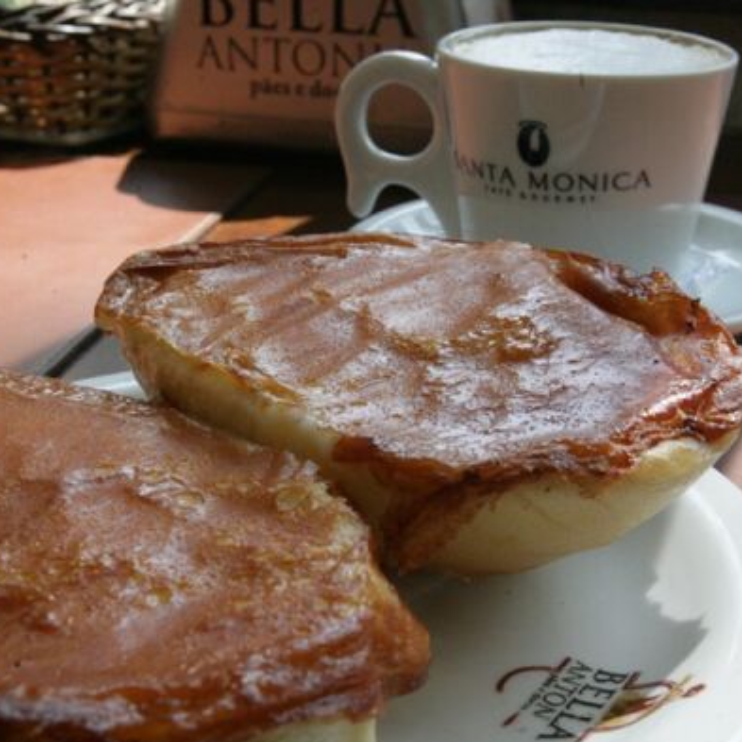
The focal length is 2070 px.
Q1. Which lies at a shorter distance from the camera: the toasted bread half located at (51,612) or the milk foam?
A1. toasted bread half

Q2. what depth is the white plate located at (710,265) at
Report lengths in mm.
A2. 614

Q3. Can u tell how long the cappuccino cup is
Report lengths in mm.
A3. 107

